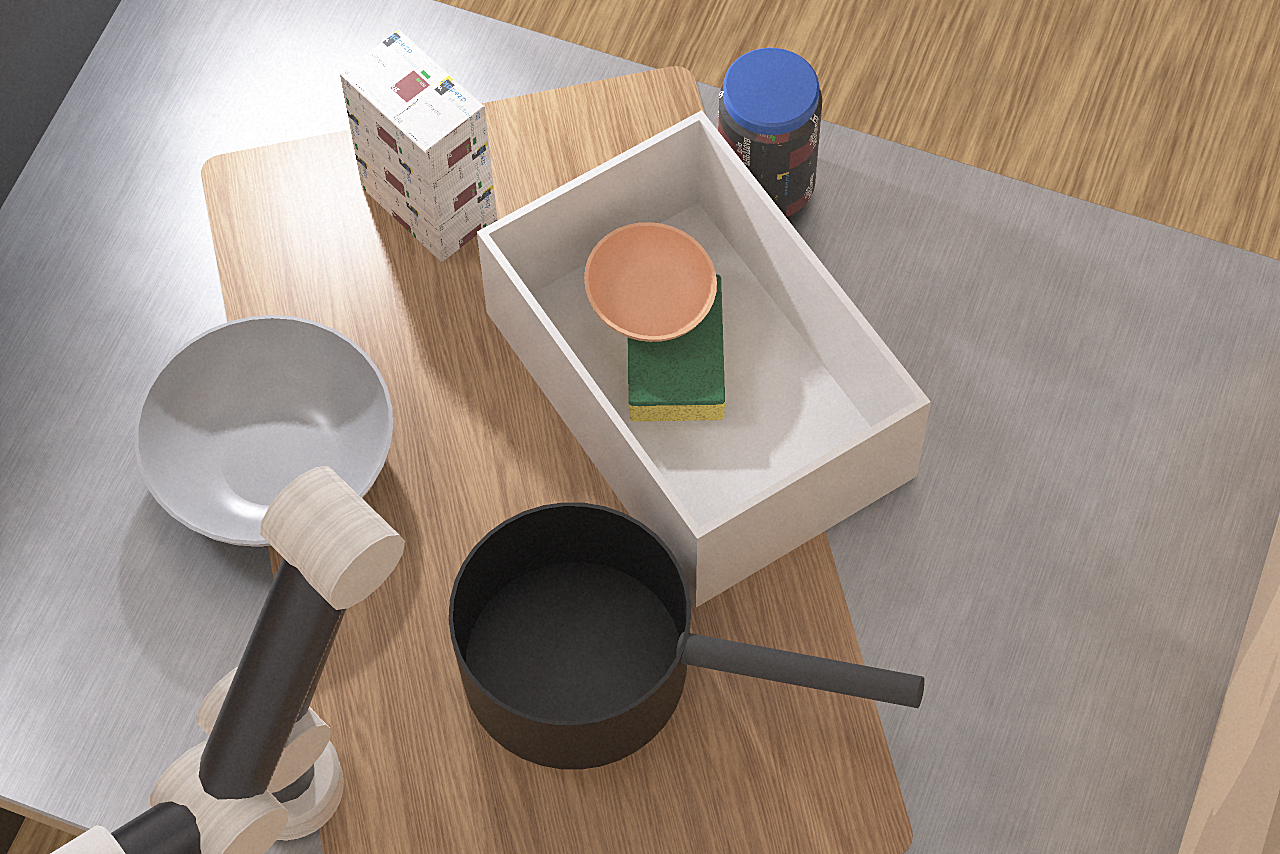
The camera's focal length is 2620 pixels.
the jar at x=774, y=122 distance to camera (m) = 1.97
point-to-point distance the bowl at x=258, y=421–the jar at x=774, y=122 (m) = 0.46
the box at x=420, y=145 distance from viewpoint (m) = 1.94
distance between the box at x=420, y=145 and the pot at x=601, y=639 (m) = 0.39
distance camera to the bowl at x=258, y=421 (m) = 2.01
